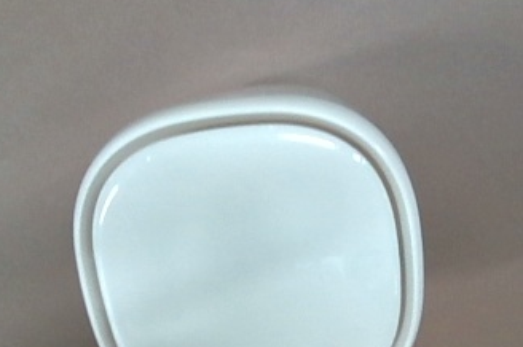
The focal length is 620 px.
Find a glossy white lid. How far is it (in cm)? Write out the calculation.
Location: (251, 244)
Endpoints: (82, 281), (419, 239)
Span in the image = √((419 − 82)² + (281 − 239)²) = 340 px
Actual span ≈ 13.1 cm
Depth = focal length × actual span ÷ span in the image = 620 × 13.1 ÷ 340 = 23.9 cm
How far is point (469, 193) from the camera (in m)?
0.350
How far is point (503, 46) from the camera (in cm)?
32.4
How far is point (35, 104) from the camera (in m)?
0.331
